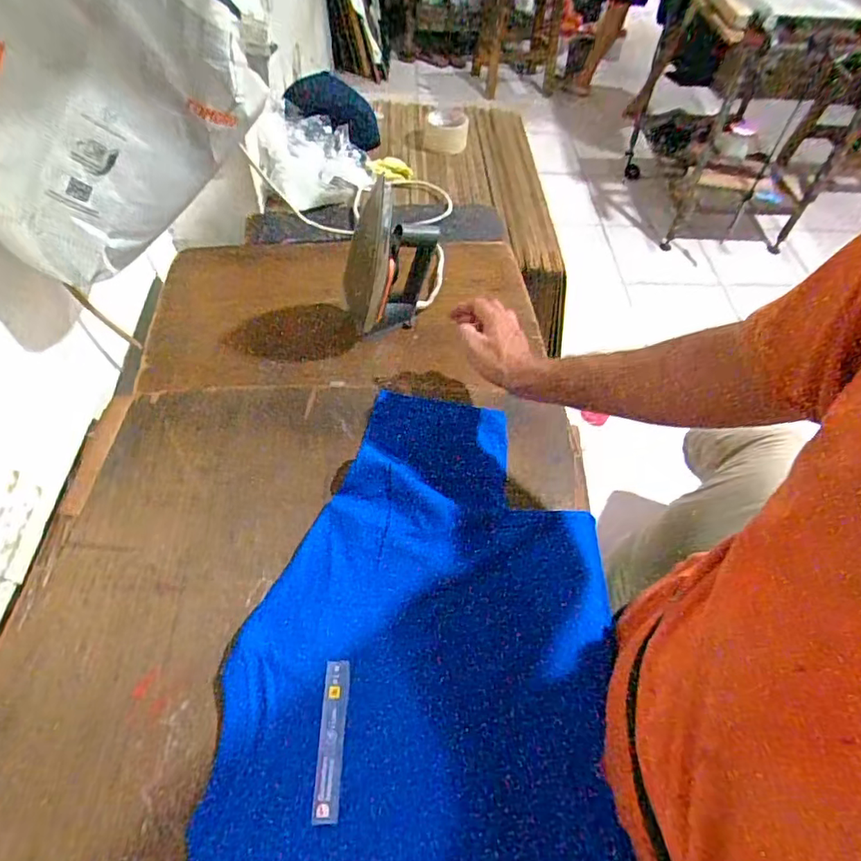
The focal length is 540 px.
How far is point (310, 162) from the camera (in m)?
0.907
